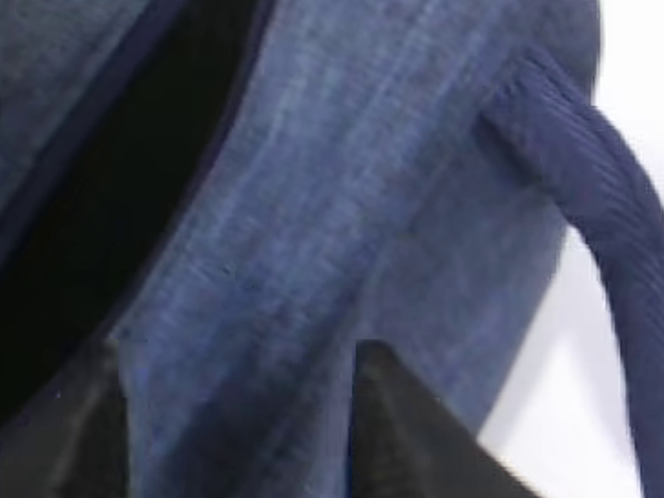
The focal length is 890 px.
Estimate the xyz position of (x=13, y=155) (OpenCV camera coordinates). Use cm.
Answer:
(-4.3, -1.2, 11.6)

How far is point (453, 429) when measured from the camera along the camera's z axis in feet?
0.319

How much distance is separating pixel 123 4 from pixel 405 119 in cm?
4.1

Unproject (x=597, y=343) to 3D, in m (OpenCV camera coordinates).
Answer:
(0.090, 0.032, 0.320)

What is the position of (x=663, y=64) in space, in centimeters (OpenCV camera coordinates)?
(12.4, -7.0, 35.4)

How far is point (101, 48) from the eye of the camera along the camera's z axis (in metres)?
0.116

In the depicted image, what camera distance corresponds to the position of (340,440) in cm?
12.7

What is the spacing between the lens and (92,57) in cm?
11.6

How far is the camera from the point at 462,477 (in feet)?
0.289

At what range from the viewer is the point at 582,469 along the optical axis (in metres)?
0.310

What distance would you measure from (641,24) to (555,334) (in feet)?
0.426

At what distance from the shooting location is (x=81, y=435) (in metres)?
0.094

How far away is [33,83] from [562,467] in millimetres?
245

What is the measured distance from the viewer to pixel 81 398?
100 mm

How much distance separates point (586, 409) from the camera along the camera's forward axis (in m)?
0.314
